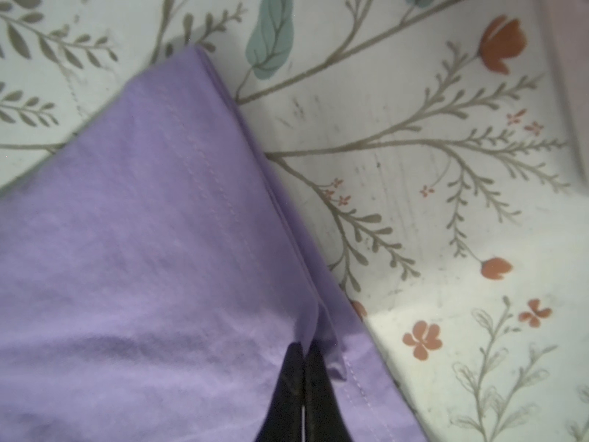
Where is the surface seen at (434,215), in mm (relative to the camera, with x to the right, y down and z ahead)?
(53, -2, 92)

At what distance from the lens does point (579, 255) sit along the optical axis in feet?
0.299

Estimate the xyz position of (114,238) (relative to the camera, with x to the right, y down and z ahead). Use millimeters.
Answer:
(-67, 6, 97)

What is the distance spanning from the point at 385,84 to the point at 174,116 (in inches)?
2.92

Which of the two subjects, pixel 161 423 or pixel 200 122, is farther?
pixel 161 423

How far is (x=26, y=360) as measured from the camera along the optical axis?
107mm

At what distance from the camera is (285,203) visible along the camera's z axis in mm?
94

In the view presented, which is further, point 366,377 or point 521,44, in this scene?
point 366,377

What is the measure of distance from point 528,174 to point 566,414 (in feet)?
0.347

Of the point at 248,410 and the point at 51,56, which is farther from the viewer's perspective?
the point at 248,410

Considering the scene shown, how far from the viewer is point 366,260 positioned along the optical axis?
9.7 centimetres

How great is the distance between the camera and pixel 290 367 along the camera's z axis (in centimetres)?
8.0

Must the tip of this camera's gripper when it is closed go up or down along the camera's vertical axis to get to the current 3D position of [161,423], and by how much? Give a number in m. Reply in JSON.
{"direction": "down", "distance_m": 0.034}

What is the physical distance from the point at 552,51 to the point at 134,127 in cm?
14.4

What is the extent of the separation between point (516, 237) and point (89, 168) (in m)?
0.162

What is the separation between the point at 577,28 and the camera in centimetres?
7.5

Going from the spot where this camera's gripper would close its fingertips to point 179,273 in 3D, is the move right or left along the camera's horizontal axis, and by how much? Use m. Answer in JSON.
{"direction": "left", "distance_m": 0.048}

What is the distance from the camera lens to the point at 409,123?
85 mm

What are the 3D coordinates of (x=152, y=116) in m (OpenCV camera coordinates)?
(-0.050, -0.034, 0.089)

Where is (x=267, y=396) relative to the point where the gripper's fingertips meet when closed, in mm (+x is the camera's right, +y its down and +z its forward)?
(-15, 23, 15)

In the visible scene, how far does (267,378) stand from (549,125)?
14.1cm

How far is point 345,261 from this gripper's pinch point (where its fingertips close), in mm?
38

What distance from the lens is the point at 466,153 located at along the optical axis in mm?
86

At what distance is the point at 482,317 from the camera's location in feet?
0.326

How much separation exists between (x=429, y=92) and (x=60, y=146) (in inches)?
5.26
